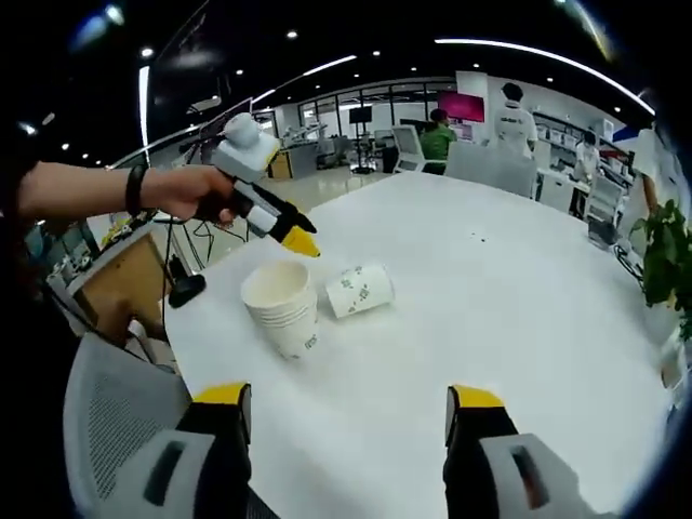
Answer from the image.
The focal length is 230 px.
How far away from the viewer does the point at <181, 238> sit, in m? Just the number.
2.748
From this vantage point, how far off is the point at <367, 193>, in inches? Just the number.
30.7
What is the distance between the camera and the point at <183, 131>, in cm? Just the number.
365.5
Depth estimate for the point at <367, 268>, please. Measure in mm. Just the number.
300
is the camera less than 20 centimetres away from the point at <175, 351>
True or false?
false
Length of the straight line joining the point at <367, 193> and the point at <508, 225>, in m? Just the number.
0.493
